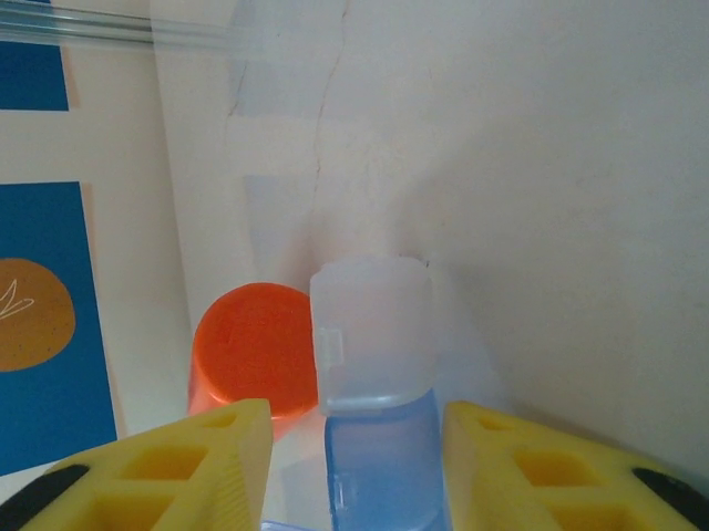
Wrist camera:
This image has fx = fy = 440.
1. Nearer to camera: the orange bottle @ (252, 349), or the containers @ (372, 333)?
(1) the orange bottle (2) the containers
2
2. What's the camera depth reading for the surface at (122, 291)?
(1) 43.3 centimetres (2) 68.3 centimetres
2
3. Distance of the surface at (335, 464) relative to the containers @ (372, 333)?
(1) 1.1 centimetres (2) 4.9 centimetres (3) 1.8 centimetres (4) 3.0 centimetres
4
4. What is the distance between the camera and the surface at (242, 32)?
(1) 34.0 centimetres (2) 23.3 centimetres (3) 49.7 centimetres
2
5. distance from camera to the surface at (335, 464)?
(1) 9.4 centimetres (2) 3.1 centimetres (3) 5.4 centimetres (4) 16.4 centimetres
1
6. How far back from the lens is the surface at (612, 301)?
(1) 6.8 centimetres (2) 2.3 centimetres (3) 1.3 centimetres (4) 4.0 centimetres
1
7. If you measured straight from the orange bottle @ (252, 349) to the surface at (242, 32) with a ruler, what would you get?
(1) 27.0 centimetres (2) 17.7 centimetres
2
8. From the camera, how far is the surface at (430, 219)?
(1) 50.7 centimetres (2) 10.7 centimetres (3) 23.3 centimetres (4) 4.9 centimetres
2
